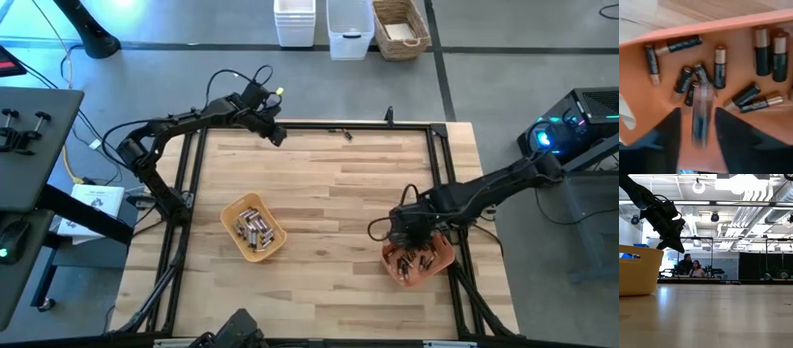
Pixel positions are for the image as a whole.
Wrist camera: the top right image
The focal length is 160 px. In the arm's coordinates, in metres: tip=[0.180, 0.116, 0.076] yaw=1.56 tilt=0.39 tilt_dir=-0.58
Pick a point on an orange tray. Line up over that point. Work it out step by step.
Orange tray: pixel (624, 72)
Where the gripper would land: (710, 58)
Error right in the image ~ -0.082 m
Error up in the image ~ -0.006 m
Image right, in the arm's axes = (cos(yaw), sin(yaw)) = (cos(1.56), sin(1.56)) = (0.011, 1.000)
Image up, in the arm's axes = (-sin(yaw), cos(yaw)) = (-1.000, 0.011)
Move = error right * image right + error up * image up = -0.082 * (0.011, 1.000) + (-0.006) * (-1.000, 0.011) = (0.005, -0.082) m
Target = tip + move = (0.180, 0.116) + (0.005, -0.082) = (0.185, 0.034) m
Length of the move = sqrt(0.005**2 + (-0.082)**2) = 0.082 m
Lined up to begin with (within 0.02 m)? 0.082 >= 0.02, so no
